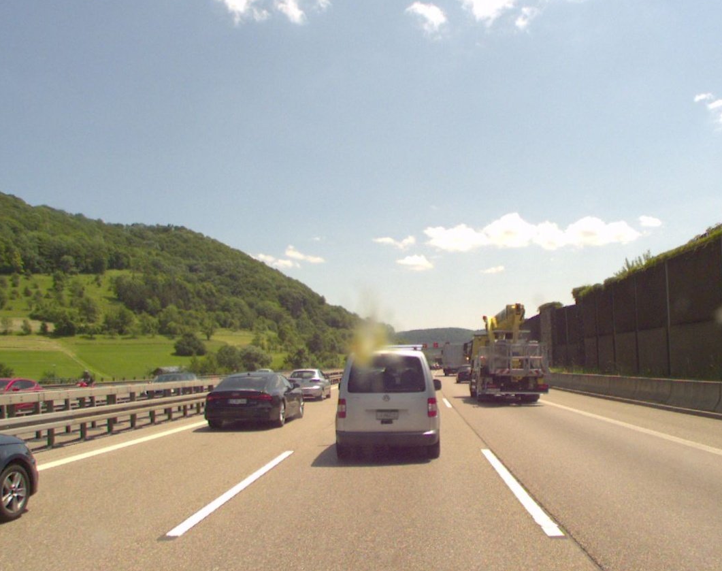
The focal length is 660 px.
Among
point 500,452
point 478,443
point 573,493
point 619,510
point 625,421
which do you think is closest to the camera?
point 619,510

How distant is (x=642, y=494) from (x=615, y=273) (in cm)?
3200

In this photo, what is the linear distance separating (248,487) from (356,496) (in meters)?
1.57

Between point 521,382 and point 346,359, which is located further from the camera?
point 521,382

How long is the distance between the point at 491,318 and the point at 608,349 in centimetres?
908

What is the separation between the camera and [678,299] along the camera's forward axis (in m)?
25.1

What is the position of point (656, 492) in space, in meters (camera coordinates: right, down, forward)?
(3.47, 2.39, 7.33)

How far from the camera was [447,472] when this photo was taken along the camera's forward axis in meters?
9.17

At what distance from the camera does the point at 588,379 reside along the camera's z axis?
1231 inches

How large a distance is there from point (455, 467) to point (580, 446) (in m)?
3.28

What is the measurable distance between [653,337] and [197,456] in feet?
74.2

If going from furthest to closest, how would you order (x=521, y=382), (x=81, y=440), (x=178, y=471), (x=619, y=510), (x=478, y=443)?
1. (x=521, y=382)
2. (x=81, y=440)
3. (x=478, y=443)
4. (x=178, y=471)
5. (x=619, y=510)

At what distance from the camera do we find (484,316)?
30757 millimetres

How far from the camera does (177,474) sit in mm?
9580

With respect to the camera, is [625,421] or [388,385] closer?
[388,385]

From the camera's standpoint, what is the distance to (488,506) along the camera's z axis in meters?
6.81

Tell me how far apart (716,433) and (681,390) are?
734 cm

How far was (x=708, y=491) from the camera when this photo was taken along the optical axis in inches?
286

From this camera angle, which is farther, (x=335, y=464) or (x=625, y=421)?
(x=625, y=421)

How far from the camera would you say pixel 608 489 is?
755 centimetres

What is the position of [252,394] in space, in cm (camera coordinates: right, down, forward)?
(-257, 263, 1581)

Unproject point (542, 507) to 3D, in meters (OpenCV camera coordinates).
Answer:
(1.95, 2.35, 6.75)

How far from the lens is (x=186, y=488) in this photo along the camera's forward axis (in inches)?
334
